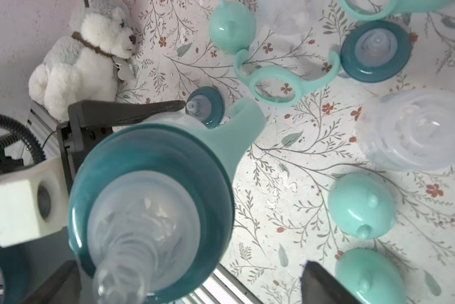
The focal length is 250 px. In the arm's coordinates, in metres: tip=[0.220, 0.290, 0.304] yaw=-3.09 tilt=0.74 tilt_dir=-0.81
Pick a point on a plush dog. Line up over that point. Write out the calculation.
Plush dog: pixel (74, 75)
Going straight down, the gripper lands at: (192, 278)
Error right in the image ≈ -0.342 m
Error up in the image ≈ 0.165 m
Image right, in the arm's axes = (cos(yaw), sin(yaw)) = (cos(-3.09), sin(-3.09)) = (-0.999, -0.052)
Image up, in the arm's axes = (-sin(yaw), cos(yaw)) = (0.052, -0.999)
Move = error right × image right + error up × image up = -0.342 × (-0.999, -0.052) + 0.165 × (0.052, -0.999) = (0.350, -0.147) m
Goal = tip + move = (0.220, 0.290) + (0.350, -0.147) = (0.570, 0.143) m
Distance to move = √(0.350² + (-0.147)²) = 0.380 m
Lined up before moving (within 0.02 m)? 0.380 ≥ 0.02, so no
